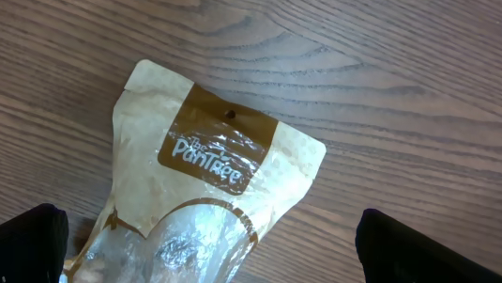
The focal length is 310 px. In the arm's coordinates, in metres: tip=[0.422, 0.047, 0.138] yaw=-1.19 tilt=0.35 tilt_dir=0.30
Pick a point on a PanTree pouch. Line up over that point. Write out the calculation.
PanTree pouch: pixel (215, 165)
Going straight down, the gripper lands at: (203, 146)
Offset right in the image ≈ 0.008 m
Offset up in the image ≈ -0.015 m
Image right, in the arm's axes = (cos(yaw), sin(yaw)) = (cos(-1.19), sin(-1.19)) = (0.372, -0.928)
Image up, in the arm's axes = (-sin(yaw), cos(yaw)) = (0.928, 0.372)
Move = offset right × image right + offset up × image up = 0.008 × (0.372, -0.928) + (-0.015) × (0.928, 0.372) = (-0.011, -0.013) m
New position = tip + move = (0.422, 0.047) + (-0.011, -0.013) = (0.411, 0.034) m
Distance to move = √((-0.011)² + (-0.013)²) = 0.017 m
Lined up before moving (within 0.02 m)? 0.017 < 0.02, so yes
